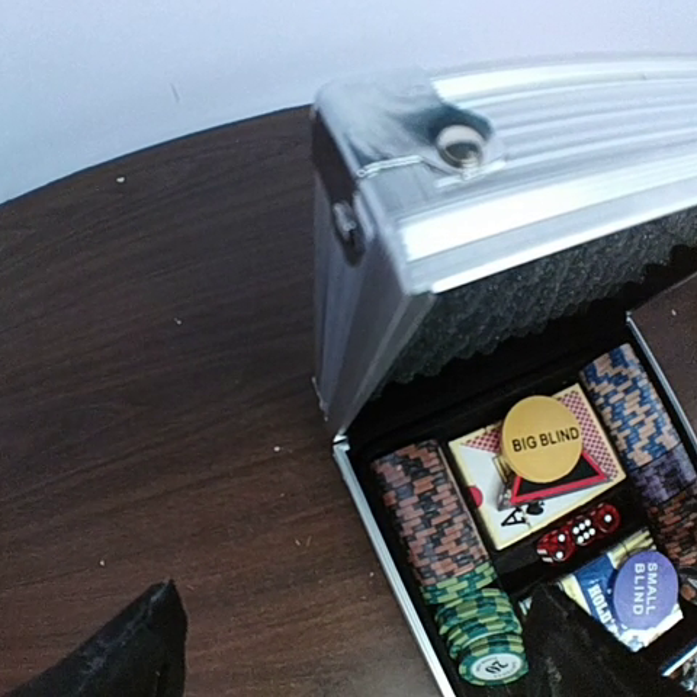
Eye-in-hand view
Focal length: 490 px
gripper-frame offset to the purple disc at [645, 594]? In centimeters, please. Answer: right 16.4 centimeters, down 12.2 centimeters and forward 8.5 centimeters
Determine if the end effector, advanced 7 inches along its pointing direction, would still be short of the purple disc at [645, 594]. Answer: no
